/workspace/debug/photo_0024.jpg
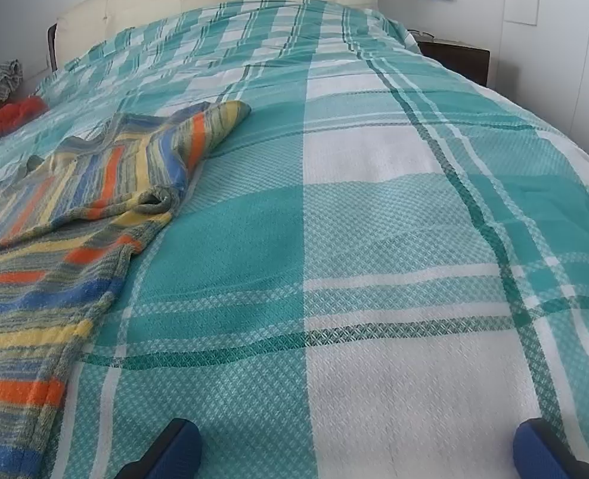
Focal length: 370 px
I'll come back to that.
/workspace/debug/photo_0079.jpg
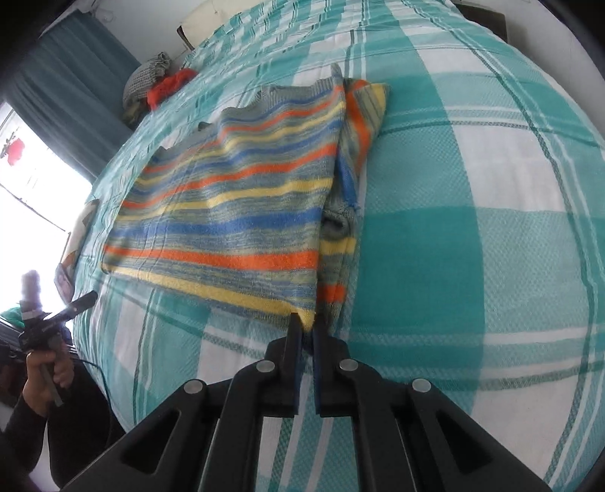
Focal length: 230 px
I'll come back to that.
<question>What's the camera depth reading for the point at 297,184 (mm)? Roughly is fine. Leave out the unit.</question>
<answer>157</answer>
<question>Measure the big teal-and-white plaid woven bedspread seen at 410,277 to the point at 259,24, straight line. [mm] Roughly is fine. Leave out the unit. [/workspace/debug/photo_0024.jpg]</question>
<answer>1373</answer>
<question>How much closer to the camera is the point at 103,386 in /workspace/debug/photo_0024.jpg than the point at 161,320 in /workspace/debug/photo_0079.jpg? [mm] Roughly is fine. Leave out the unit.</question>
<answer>78</answer>
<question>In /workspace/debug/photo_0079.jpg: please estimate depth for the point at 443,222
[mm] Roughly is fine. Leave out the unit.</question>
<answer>118</answer>
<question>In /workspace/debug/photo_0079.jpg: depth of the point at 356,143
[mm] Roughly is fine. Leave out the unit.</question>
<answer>153</answer>
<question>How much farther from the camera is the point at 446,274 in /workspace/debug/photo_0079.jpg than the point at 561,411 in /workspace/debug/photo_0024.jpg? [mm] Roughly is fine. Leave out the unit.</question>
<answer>31</answer>
